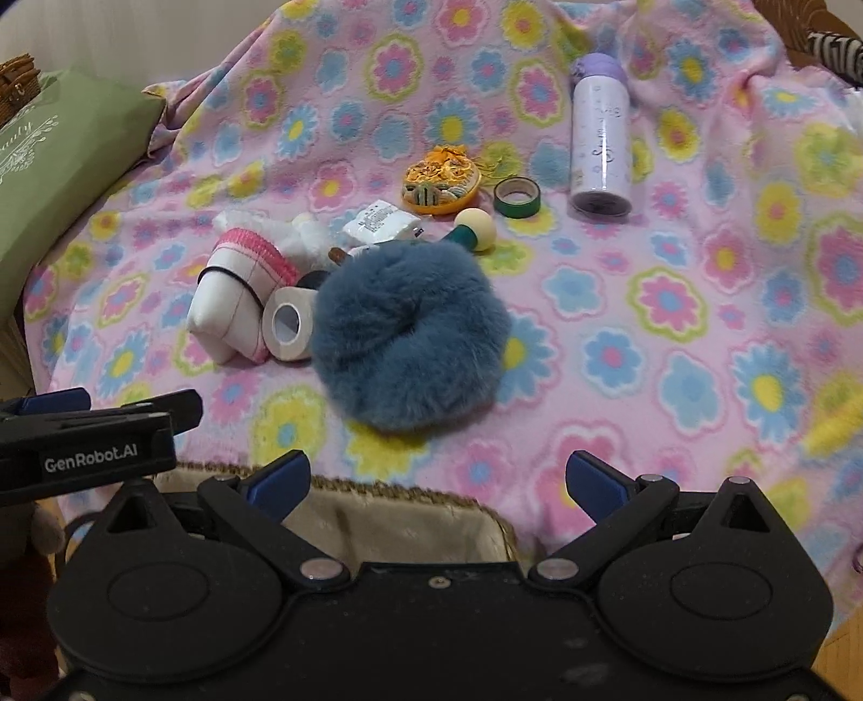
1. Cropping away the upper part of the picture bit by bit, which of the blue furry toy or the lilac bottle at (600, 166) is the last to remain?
The blue furry toy
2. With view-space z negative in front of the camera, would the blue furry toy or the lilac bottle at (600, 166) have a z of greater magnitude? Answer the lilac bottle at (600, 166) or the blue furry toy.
The lilac bottle
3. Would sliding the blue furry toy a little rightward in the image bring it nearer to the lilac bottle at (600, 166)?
Yes
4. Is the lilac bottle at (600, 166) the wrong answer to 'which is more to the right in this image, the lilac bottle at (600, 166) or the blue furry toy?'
No
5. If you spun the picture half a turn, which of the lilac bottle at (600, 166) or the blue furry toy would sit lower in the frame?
The lilac bottle
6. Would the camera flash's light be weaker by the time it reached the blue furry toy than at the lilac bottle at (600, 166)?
No
